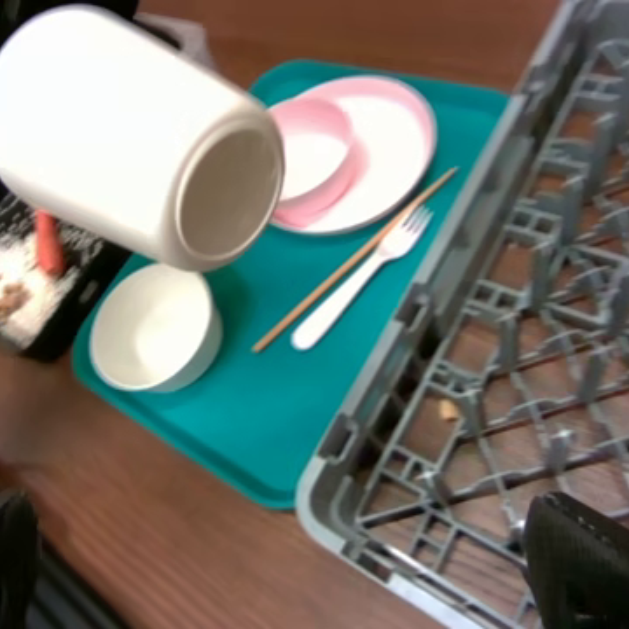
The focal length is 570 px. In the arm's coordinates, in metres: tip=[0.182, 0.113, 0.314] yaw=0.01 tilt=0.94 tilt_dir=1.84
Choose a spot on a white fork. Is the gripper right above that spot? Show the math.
White fork: at (400, 238)
Going straight down, the gripper lands at: (445, 575)
Gap right in the picture ≈ -0.006 m
Gap up in the picture ≈ 0.263 m
Picture right, in the arm's axes = (cos(yaw), sin(yaw)) = (cos(0.01), sin(0.01)) = (1.000, 0.010)
Picture up, in the arm's axes = (-sin(yaw), cos(yaw)) = (-0.010, 1.000)
Move = gap right * picture right + gap up * picture up = -0.006 * (1.000, 0.010) + 0.263 * (-0.010, 1.000) = (-0.009, 0.263) m
Goal = tip + move = (0.182, 0.113) + (-0.009, 0.263) = (0.173, 0.376) m
Length of the move = sqrt((-0.009)^2 + 0.263^2) = 0.263 m
Lined up (within 0.02 m)? 0.263 >= 0.02, so no
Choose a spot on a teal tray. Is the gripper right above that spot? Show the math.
Teal tray: at (245, 420)
Going straight down, the gripper lands at: (445, 575)
Gap right in the picture ≈ -0.148 m
Gap up in the picture ≈ 0.118 m
Picture right, in the arm's axes = (cos(yaw), sin(yaw)) = (cos(0.01), sin(0.01)) = (1.000, 0.010)
Picture up, in the arm's axes = (-sin(yaw), cos(yaw)) = (-0.010, 1.000)
Move = gap right * picture right + gap up * picture up = -0.148 * (1.000, 0.010) + 0.118 * (-0.010, 1.000) = (-0.149, 0.117) m
Goal = tip + move = (0.182, 0.113) + (-0.149, 0.117) = (0.033, 0.230) m
Length of the move = sqrt((-0.149)^2 + 0.117^2) = 0.189 m
Lined up (within 0.02 m)? 0.189 >= 0.02, so no
